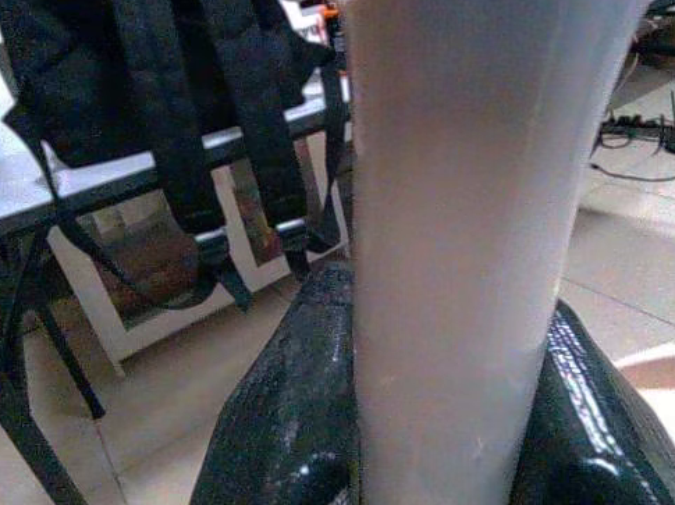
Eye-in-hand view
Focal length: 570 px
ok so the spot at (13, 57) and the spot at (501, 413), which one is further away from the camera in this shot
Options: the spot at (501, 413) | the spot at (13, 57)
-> the spot at (13, 57)
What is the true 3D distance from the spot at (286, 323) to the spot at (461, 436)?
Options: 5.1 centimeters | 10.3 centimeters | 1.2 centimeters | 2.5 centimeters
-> 2.5 centimeters
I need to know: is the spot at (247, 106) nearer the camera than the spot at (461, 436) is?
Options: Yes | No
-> No
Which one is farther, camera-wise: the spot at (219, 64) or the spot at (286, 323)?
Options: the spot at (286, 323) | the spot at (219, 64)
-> the spot at (219, 64)
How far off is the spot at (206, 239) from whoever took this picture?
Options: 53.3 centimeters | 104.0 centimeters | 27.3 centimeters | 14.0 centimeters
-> 53.3 centimeters
